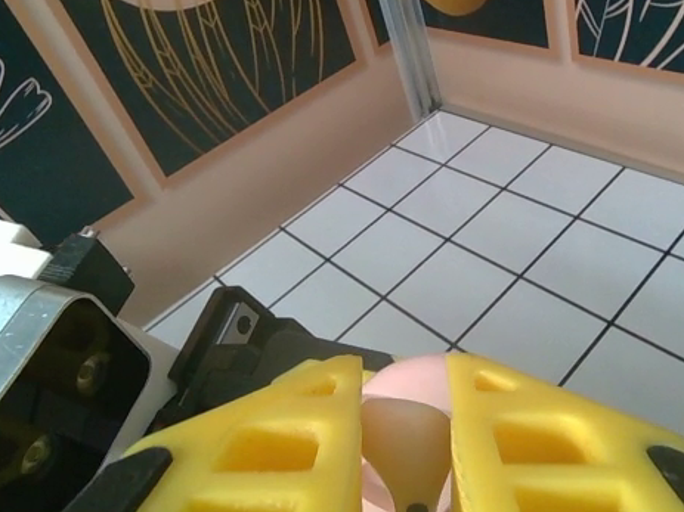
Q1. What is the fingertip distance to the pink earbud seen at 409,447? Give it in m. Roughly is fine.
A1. 0.01

